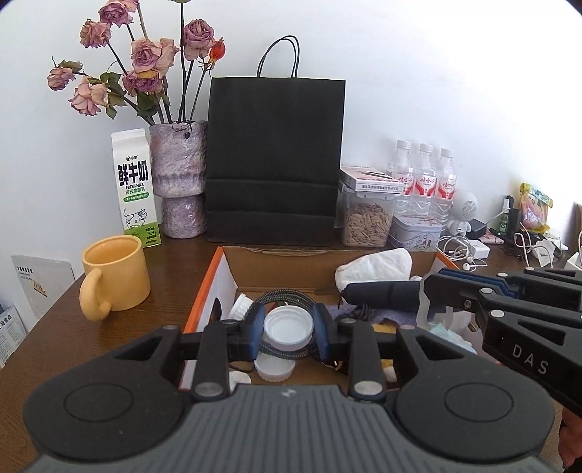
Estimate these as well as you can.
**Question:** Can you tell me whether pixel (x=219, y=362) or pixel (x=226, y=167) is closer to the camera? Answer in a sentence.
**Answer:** Checking pixel (x=219, y=362) against pixel (x=226, y=167), the one with less depth is pixel (x=219, y=362).

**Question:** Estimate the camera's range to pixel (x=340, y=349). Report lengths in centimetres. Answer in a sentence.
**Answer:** Pixel (x=340, y=349) lies at roughly 9.8 cm from the camera.

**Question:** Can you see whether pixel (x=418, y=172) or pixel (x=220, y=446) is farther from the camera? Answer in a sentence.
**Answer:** Comparing pixel (x=418, y=172) with pixel (x=220, y=446), the object at greater depth is pixel (x=418, y=172).

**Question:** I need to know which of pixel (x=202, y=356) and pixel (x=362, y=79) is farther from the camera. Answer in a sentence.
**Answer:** Between pixel (x=202, y=356) and pixel (x=362, y=79), the object deeper in the scene is pixel (x=362, y=79).

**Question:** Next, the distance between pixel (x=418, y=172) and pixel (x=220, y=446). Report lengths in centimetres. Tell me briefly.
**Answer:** Straight-line distance, pixel (x=418, y=172) to pixel (x=220, y=446): 65.1 cm.

